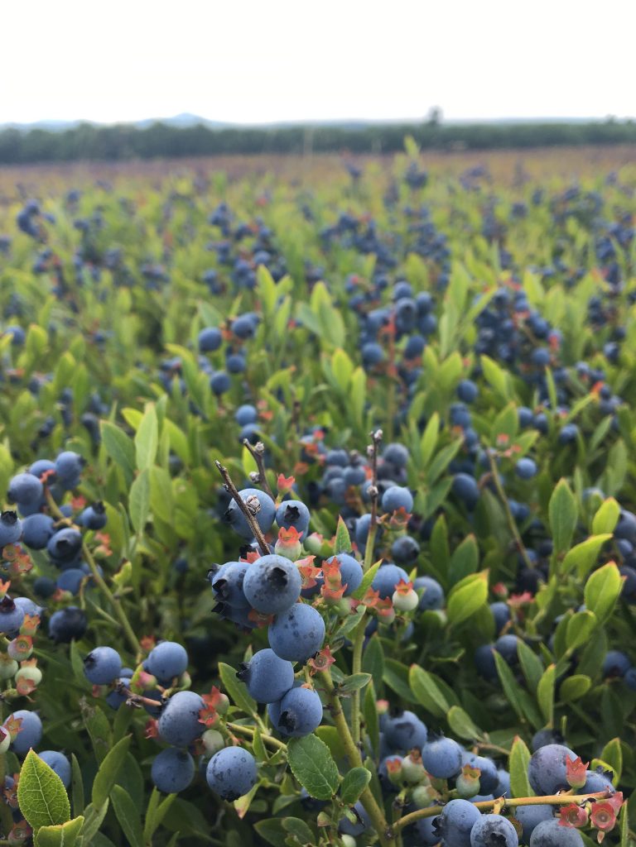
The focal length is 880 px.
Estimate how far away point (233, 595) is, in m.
0.160
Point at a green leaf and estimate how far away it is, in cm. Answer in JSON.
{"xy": [41, 794], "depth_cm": 16.4}
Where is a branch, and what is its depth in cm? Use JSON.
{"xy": [243, 508], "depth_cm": 15.2}
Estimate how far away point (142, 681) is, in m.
0.196
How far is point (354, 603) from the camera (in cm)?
17.2
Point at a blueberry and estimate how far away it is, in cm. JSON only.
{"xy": [272, 585], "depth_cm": 14.7}
